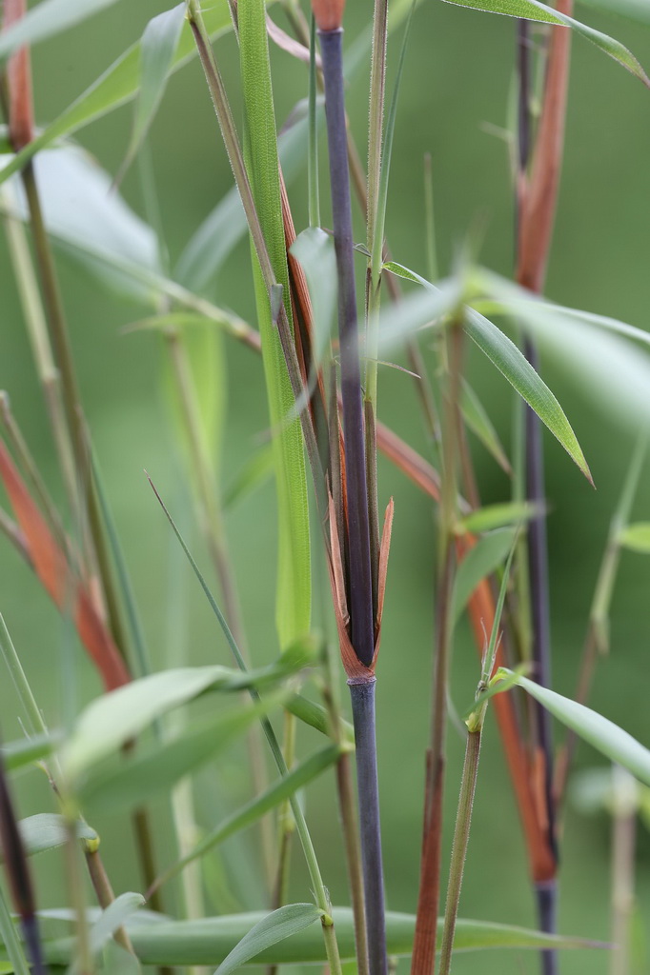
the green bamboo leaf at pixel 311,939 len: 7 inches
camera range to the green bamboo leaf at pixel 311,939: 17 inches
